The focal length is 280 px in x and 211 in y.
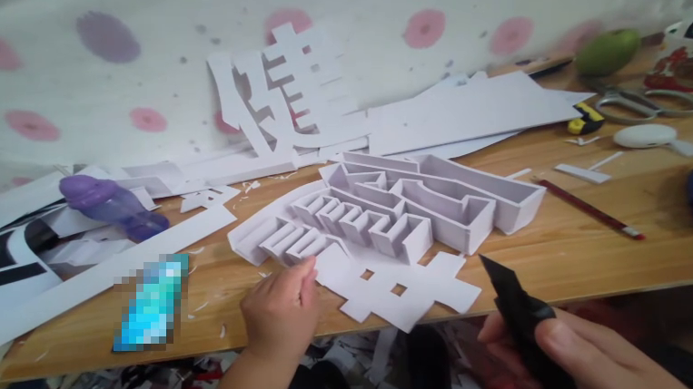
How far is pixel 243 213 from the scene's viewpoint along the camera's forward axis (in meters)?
0.487

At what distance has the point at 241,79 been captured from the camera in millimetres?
564

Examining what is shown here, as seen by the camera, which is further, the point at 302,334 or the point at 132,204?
the point at 132,204

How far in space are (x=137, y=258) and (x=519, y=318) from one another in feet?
1.664

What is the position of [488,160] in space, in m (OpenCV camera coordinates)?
(0.202, -0.063, 0.440)

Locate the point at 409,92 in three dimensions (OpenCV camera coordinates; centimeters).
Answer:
(13.5, -29.9, 68.4)

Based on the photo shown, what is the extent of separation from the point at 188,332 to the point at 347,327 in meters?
0.194

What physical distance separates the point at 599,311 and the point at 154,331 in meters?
0.833

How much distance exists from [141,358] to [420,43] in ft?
2.631

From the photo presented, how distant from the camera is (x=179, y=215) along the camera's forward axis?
56.7 centimetres

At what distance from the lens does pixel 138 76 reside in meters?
0.569

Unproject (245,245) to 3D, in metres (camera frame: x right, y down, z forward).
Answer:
(-0.130, 0.087, 0.342)

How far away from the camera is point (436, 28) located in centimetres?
58.5

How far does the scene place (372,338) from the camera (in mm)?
871

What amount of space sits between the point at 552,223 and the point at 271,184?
17.27 inches

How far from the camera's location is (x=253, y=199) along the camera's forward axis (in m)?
0.520

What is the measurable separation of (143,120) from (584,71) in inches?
34.97

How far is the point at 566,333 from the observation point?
0.455ft

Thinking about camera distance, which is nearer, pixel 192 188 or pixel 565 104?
pixel 565 104

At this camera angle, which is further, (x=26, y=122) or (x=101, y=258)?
(x=26, y=122)

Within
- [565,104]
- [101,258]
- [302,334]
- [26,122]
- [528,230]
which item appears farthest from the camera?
[26,122]

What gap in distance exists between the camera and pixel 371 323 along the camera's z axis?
0.269 m

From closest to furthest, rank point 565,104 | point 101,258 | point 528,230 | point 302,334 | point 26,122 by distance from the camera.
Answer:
point 302,334 → point 528,230 → point 101,258 → point 565,104 → point 26,122
